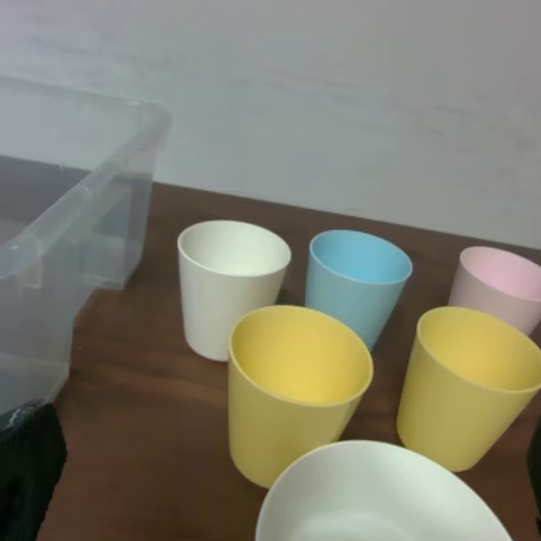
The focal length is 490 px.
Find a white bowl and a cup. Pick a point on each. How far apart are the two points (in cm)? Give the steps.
White bowl: at (364, 490), depth: about 25.3 cm
Cup: at (484, 362), depth: about 31.8 cm
Gap across the image: about 10.4 cm
Depth gap = 31.8 - 25.3 = 6.5 cm
Straight-line distance = sqrt(gap across the image^2 + depth gap^2) = sqrt(10.4^2 + 6.5^2) = 12.3 cm
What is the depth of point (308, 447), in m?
0.24
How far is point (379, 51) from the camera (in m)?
0.52
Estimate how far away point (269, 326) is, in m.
0.28
